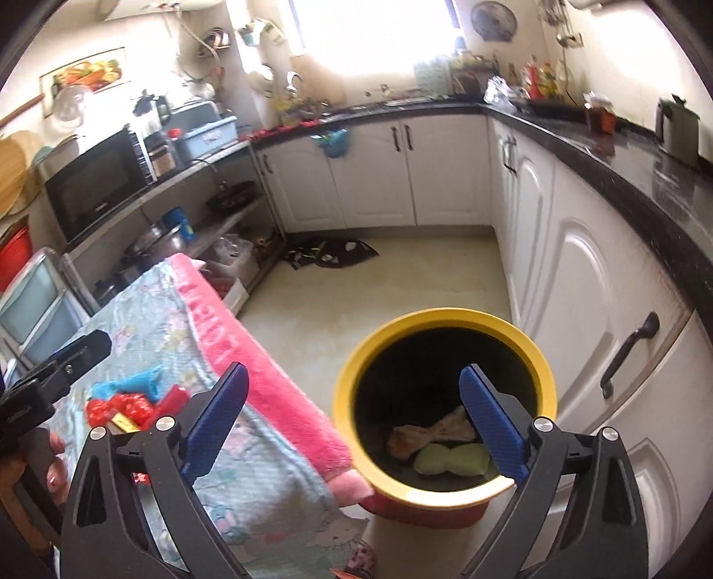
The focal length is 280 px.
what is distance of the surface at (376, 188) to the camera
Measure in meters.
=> 1.361 m
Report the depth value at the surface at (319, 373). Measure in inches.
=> 38.0 in
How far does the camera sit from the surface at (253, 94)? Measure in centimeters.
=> 137.7 cm
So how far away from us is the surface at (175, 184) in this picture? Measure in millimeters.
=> 1269 mm
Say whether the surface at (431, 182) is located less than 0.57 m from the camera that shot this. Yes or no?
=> no
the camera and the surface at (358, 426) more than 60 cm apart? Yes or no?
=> no
